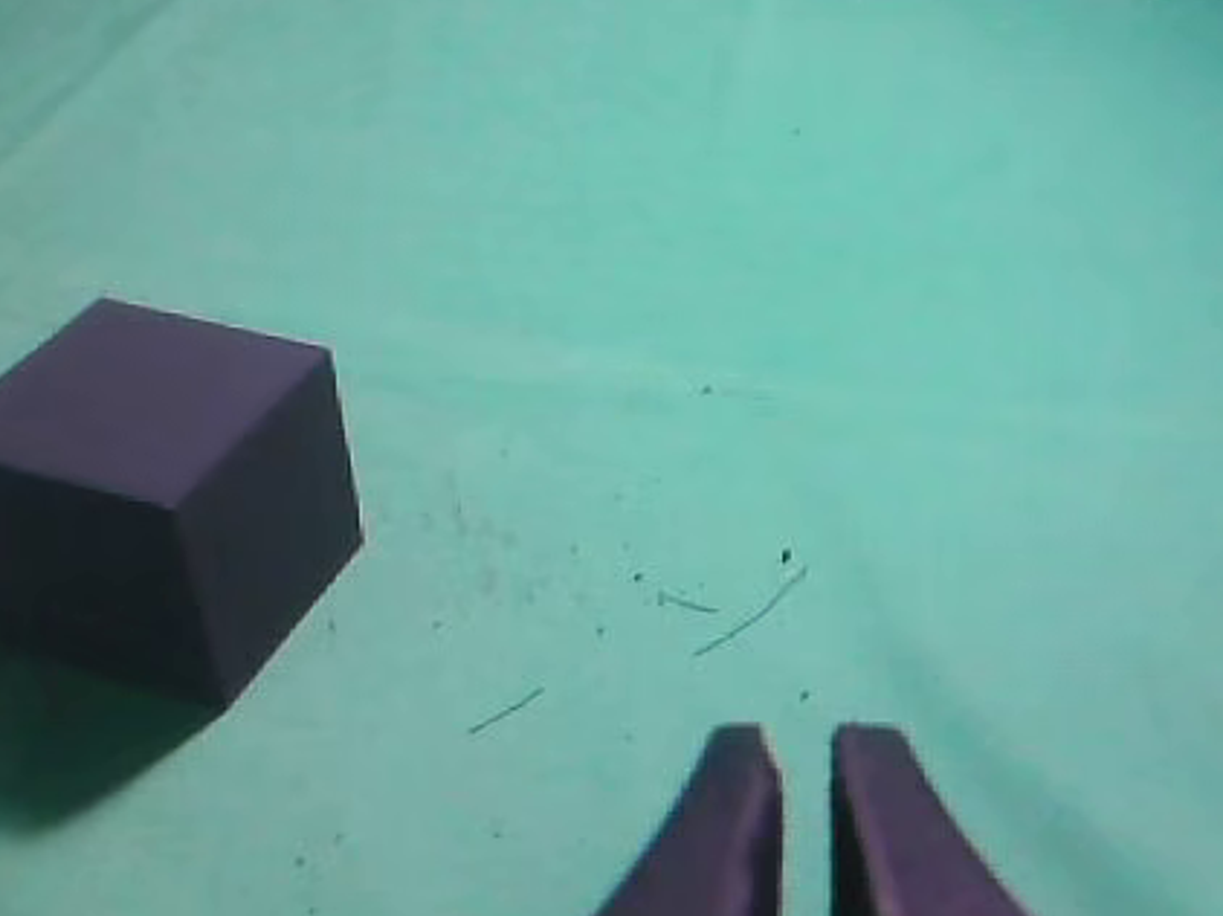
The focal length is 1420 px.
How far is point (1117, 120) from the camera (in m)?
0.53
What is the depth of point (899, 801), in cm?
10.0
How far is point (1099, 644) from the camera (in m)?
0.32
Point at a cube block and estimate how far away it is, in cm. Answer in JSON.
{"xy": [146, 494], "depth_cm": 25.8}
